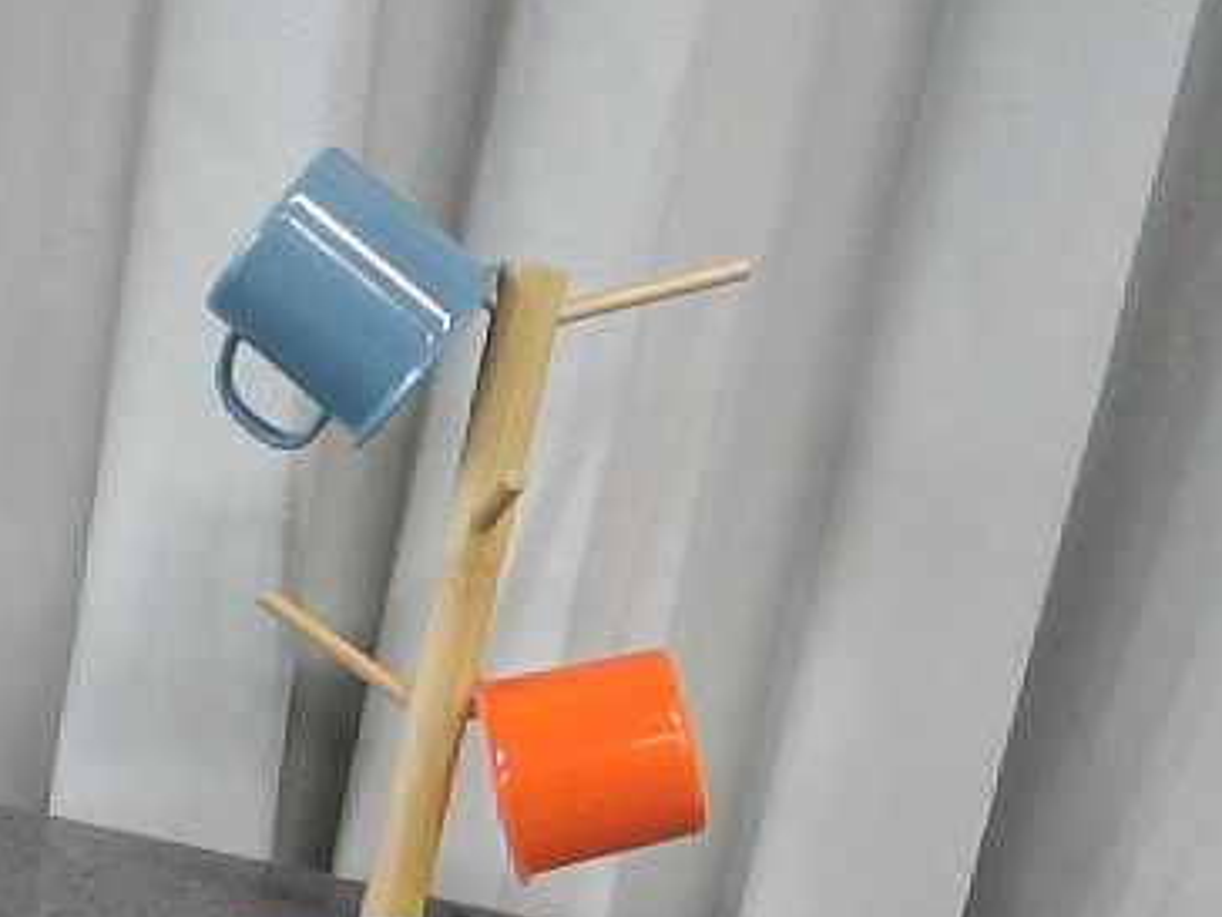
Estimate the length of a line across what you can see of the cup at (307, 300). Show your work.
True span ≈ 6.7 cm
Endpoints: (243, 250), (418, 386)
Apparent span = √((418 - 243)² + (386 - 250)²) = 222 px
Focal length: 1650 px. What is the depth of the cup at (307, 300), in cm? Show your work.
Depth = focal length × true span / apparent span = 1650 × 6.7 / 222 = 49.8 cm
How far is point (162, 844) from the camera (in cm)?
73.4
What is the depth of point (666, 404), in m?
0.67
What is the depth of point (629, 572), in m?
0.70
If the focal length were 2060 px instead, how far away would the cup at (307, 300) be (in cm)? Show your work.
Depth = focal length × true span / apparent span = 2060 × 6.7 / 222 = 62.2 cm
